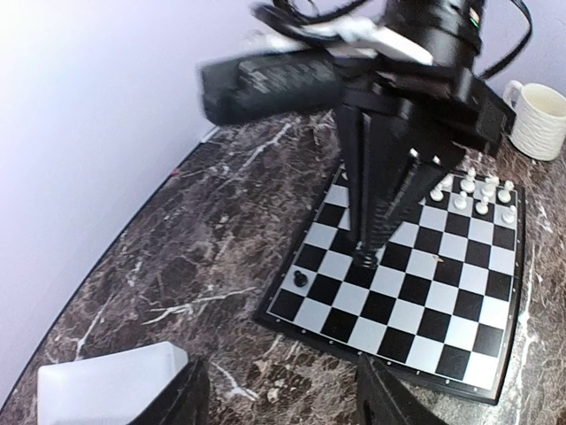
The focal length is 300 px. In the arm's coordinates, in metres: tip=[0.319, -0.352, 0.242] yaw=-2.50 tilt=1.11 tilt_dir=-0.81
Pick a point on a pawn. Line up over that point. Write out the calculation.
Pawn: pixel (482, 208)
Going straight down, the gripper lands at: (337, 402)
Error right in the picture: about 0.209 m
Error up in the picture: about 0.186 m
Picture right, in the arm's axes = (cos(yaw), sin(yaw)) = (cos(-2.50), sin(-2.50)) = (-0.801, -0.598)
Picture up, in the arm's axes = (-sin(yaw), cos(yaw)) = (0.598, -0.801)
Move = error right * picture right + error up * picture up = 0.209 * (-0.801, -0.598) + 0.186 * (0.598, -0.801) = (-0.056, -0.274) m
New position = tip + move = (0.319, -0.352) + (-0.056, -0.274) = (0.263, -0.626) m
Distance to move = sqrt((-0.056)^2 + (-0.274)^2) = 0.280 m
Lined up before the move (within 0.02 m)? 0.280 >= 0.02, so no
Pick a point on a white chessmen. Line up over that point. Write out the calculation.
White chessmen: pixel (504, 195)
Going straight down, the gripper lands at: (337, 402)
Error right in the picture: about 0.249 m
Error up in the picture: about 0.197 m
Picture right, in the arm's axes = (cos(yaw), sin(yaw)) = (cos(-2.50), sin(-2.50)) = (-0.801, -0.598)
Picture up, in the arm's axes = (-sin(yaw), cos(yaw)) = (0.598, -0.801)
Move = error right * picture right + error up * picture up = 0.249 * (-0.801, -0.598) + 0.197 * (0.598, -0.801) = (-0.082, -0.307) m
New position = tip + move = (0.319, -0.352) + (-0.082, -0.307) = (0.237, -0.659) m
Distance to move = sqrt((-0.082)^2 + (-0.307)^2) = 0.318 m
Lined up before the move (within 0.02 m)? 0.318 >= 0.02, so no
